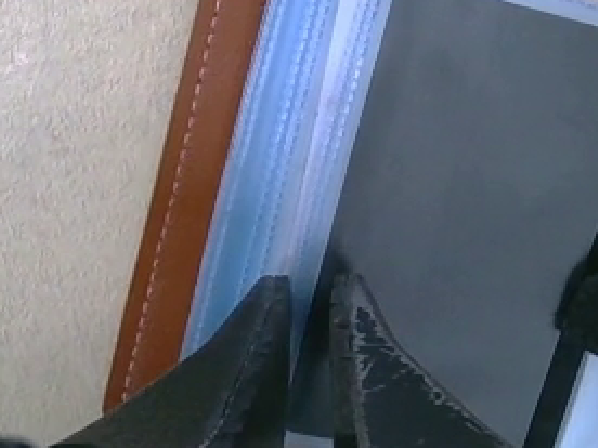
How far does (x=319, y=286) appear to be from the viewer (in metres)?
0.152

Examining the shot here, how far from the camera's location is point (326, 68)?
0.142m

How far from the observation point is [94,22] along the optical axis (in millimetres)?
149

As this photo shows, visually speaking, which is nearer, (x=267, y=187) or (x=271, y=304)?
(x=271, y=304)

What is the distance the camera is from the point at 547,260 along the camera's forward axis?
0.154 m

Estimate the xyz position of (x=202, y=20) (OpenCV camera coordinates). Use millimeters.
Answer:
(-17, -36, 150)

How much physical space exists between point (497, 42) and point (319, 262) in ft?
0.163

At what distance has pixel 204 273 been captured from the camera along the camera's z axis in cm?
16.0

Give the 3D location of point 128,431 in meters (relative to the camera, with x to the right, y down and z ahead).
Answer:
(-0.016, 0.019, 0.082)

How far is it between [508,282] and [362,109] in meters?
0.043

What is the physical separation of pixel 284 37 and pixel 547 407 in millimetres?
86

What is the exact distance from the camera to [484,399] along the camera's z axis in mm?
161

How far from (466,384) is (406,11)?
0.070m

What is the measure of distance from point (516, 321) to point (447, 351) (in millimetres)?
14

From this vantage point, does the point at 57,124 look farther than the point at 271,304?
Yes

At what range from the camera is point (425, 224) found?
5.92 inches

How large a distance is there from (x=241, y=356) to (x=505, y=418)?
7.7 centimetres

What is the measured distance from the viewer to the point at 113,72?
151 millimetres

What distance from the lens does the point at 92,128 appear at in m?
0.153

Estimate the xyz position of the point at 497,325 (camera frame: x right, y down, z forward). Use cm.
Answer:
(3.7, 1.9, 15.7)
